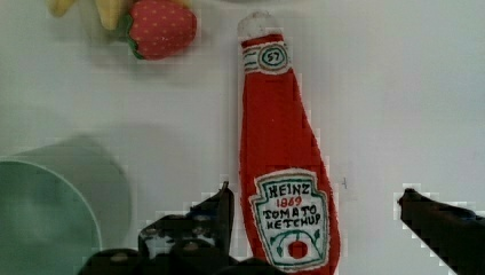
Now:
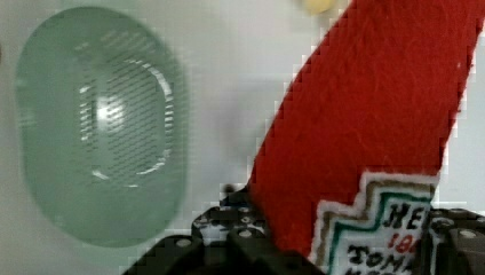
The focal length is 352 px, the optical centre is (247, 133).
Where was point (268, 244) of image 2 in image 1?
on the gripper
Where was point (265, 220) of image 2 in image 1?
on the gripper
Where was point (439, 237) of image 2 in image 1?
on the gripper
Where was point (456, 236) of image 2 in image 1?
on the gripper
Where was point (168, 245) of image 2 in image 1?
on the gripper
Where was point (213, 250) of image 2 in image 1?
on the gripper
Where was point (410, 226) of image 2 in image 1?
on the gripper
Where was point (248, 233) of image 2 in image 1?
on the gripper
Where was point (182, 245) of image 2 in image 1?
on the gripper
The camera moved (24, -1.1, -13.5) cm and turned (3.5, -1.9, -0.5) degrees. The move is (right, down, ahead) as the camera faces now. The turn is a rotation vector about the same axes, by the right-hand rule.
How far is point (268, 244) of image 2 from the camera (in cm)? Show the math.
In image 1: it moves with the camera, so can't triangulate
Depth ~ 10.2 cm
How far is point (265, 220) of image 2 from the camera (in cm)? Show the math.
In image 1: it moves with the camera, so can't triangulate
Depth ~ 12.4 cm
